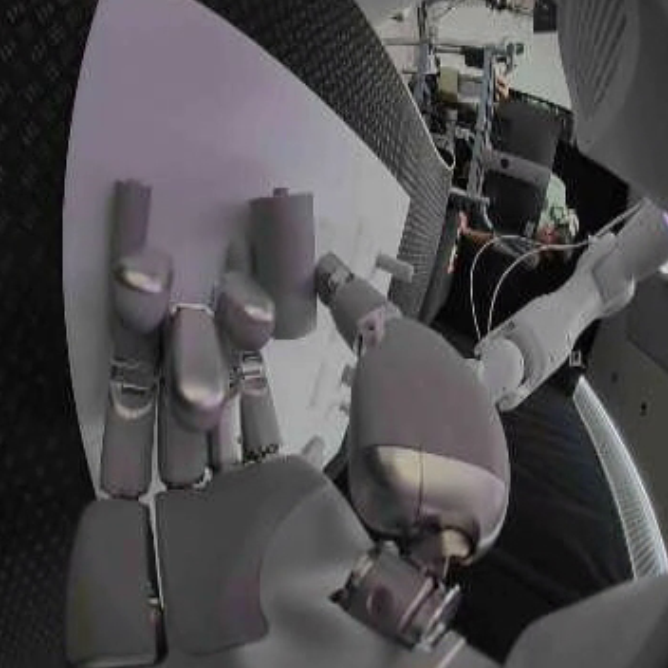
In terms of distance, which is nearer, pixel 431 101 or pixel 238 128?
pixel 238 128

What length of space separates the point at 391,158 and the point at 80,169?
0.961ft

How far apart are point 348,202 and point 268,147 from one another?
0.100m

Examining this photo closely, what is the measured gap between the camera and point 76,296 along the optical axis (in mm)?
64

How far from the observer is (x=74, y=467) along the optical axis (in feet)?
0.263

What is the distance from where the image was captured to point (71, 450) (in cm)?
7.7

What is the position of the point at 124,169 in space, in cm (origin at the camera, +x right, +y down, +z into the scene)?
(-7.7, -5.0, 6.6)

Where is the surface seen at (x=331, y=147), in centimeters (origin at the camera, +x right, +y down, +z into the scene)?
(0.1, -10.9, 16.8)

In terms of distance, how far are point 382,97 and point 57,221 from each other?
0.888 ft

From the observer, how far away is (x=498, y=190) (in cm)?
112.1

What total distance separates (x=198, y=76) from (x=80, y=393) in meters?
0.125

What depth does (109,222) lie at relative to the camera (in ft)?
0.222

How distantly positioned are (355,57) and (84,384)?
25.2cm

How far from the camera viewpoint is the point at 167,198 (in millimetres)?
86

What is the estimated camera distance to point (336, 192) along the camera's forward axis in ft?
0.626

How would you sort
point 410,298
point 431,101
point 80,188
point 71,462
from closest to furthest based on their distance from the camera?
point 80,188 → point 71,462 → point 410,298 → point 431,101

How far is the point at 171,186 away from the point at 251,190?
0.150 ft

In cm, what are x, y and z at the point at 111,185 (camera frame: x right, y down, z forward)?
(-8.1, -4.4, 6.3)

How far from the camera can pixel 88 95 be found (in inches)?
1.73

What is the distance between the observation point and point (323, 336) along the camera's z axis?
0.814 ft

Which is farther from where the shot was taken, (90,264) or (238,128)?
(238,128)

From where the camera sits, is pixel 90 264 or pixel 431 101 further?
pixel 431 101

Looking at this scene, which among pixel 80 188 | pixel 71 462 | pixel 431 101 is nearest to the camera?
pixel 80 188
